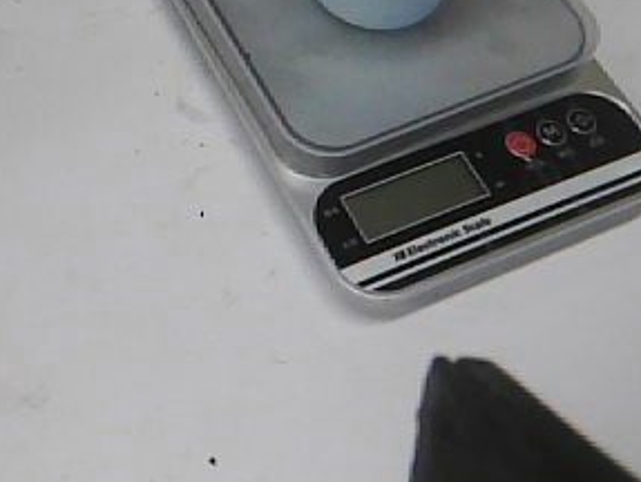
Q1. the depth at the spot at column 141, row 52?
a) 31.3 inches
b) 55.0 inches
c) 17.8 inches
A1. c)

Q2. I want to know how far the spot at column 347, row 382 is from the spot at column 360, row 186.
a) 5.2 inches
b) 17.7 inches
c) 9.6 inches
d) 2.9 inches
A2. d)

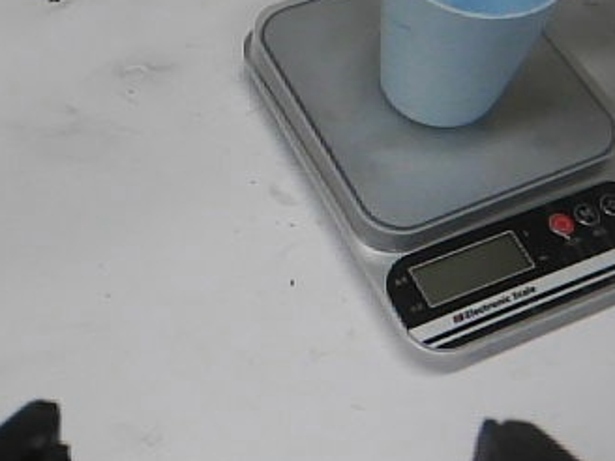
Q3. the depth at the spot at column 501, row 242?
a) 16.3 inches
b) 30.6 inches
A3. a)

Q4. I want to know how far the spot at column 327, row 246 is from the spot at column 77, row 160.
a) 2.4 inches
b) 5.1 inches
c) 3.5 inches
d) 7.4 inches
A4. b)

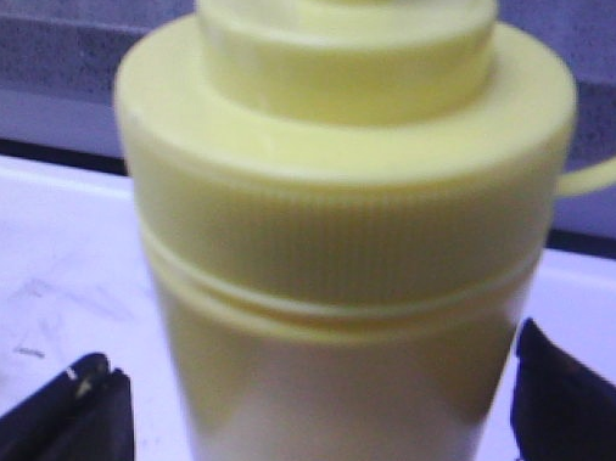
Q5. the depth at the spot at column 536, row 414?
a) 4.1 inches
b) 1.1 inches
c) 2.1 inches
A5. a)

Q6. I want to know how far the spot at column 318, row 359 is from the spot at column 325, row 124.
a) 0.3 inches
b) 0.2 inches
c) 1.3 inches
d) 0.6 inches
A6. c)

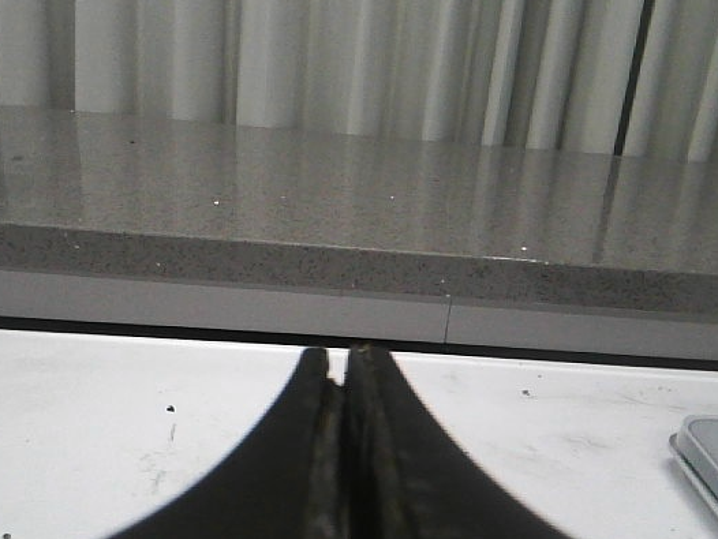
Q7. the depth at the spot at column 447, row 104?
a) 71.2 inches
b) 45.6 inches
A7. b)

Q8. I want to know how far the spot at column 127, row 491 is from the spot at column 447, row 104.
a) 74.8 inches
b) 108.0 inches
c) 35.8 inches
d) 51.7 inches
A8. c)

